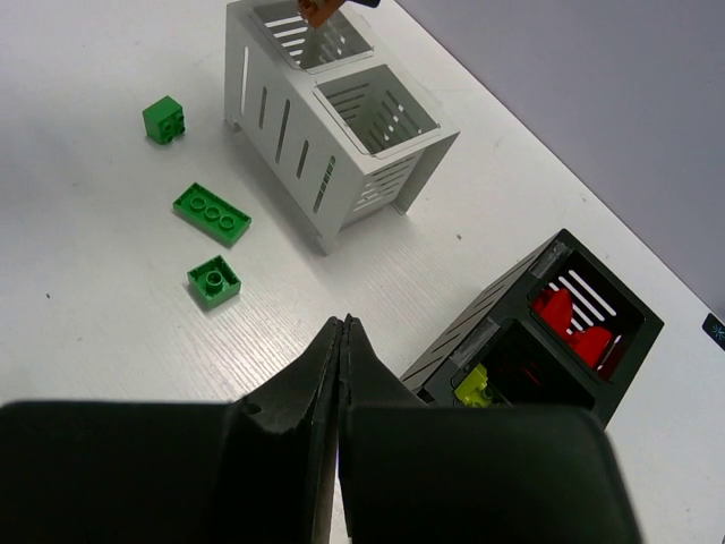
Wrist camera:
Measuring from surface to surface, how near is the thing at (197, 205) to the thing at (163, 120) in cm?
about 5.7 cm
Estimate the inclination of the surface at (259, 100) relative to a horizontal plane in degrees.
about 88°
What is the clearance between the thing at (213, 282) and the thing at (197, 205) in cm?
about 1.9 cm
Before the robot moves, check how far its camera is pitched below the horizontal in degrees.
about 60°
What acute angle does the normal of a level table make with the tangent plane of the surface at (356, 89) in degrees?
about 0°
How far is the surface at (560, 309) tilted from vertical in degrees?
about 58°
